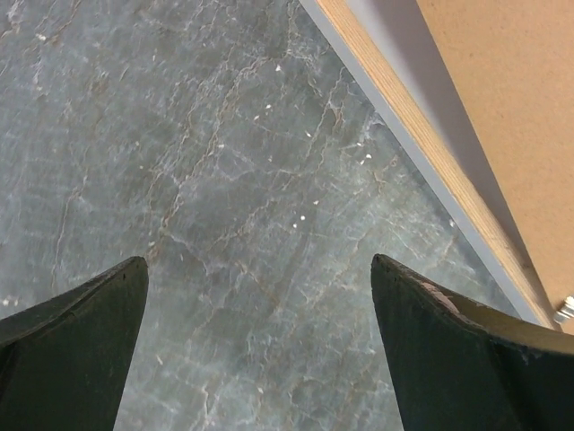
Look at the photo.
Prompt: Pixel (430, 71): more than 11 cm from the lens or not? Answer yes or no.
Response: Yes.

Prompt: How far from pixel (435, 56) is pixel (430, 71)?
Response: 1.1 cm.

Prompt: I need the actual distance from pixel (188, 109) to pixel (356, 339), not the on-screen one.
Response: 19.2 cm.

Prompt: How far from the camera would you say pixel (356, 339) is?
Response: 26.9 cm.

